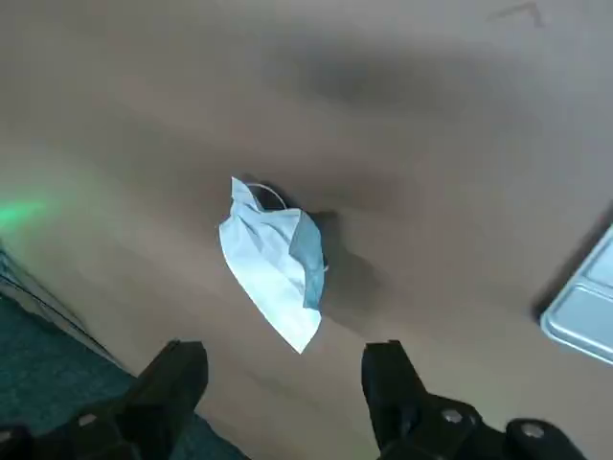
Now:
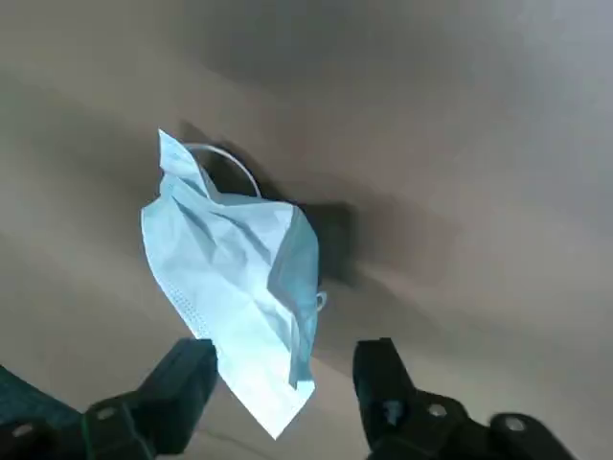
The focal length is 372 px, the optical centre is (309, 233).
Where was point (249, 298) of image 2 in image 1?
[284, 274]
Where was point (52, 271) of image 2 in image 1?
[159, 276]
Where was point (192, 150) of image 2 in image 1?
[249, 186]
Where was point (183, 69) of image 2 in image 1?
[242, 144]
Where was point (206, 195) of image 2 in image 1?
[257, 212]
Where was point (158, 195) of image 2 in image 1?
[229, 215]
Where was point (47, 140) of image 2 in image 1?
[165, 189]
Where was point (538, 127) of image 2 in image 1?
[418, 159]
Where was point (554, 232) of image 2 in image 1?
[442, 213]
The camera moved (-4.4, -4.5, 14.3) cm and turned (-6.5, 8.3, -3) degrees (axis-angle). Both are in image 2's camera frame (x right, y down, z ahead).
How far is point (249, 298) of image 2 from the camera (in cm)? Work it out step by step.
Same point in image 1: (284, 274)
Lens distortion: small
Corrected for the turn = (284, 274) rotated by (6.5, -8.3, 3) degrees = (228, 229)
Shift in y = 229 - 298 = -69 px
Pixels from centre = 229 - 233 = -4 px
Depth = (focal length * move down - pixels from centre * move ahead) / shift = (372 * (-4.5) - (-4) * 14.3) / (-69) = (-1674 - (-57.2)) / (-69) = -1616.8 / (-69) = 23.4 cm
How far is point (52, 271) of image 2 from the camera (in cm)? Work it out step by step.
Same point in image 1: (159, 276)
Lens distortion: small
Corrected for the turn = (159, 276) rotated by (6.5, -8.3, 3) degrees = (92, 225)
Shift in y = 225 - 271 = -46 px
Pixels from centre = 225 - 233 = -8 px
Depth = (focal length * move down - pixels from centre * move ahead) / shift = (372 * (-4.5) - (-8) * 14.3) / (-46) = (-1674 - (-114.4)) / (-46) = -1559.6 / (-46) = 33.9 cm
